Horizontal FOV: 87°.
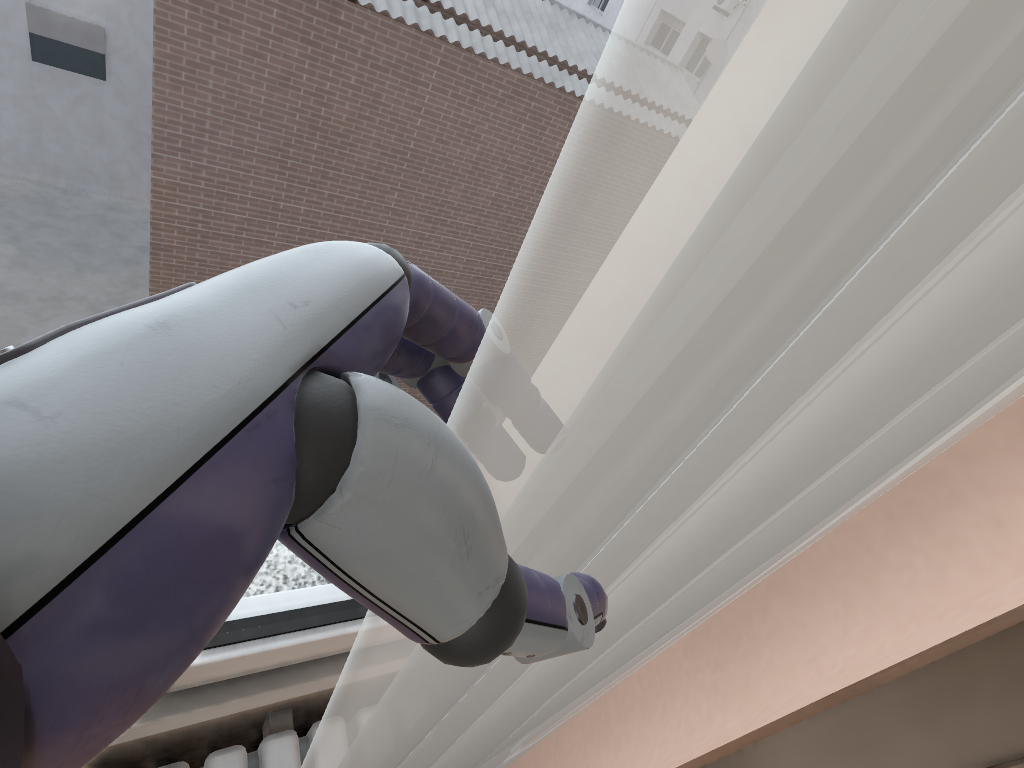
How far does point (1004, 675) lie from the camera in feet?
2.850

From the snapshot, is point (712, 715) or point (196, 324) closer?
point (196, 324)

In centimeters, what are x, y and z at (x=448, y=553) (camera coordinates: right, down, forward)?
(-1.1, 2.8, 9.0)

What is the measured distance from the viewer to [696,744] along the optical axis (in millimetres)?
337

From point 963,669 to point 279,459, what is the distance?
1.255m

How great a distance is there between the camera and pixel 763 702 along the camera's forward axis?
0.310 meters

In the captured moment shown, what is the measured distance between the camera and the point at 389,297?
0.112 metres

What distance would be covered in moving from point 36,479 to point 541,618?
97mm

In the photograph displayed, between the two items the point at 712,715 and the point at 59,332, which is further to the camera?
the point at 712,715

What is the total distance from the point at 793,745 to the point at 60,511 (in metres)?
1.486

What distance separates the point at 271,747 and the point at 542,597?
74.4 cm

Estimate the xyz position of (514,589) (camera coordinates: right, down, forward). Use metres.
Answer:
(0.001, 0.042, 0.109)

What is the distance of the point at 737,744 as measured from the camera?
62.5 cm

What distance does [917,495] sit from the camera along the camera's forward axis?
280 millimetres

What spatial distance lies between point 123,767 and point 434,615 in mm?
882

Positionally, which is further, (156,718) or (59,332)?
(156,718)

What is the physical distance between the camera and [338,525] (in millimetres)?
80

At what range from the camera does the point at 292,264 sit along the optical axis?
9.8 cm

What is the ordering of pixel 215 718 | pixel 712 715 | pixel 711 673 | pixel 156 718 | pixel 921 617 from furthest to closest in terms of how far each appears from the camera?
1. pixel 215 718
2. pixel 156 718
3. pixel 711 673
4. pixel 712 715
5. pixel 921 617

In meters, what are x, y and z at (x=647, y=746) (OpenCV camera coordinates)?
(0.101, 0.271, 0.401)

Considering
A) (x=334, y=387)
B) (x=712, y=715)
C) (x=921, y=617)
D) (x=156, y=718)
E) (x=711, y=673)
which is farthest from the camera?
(x=156, y=718)

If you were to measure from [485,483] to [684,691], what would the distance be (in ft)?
1.258

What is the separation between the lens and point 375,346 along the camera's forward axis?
10.5cm
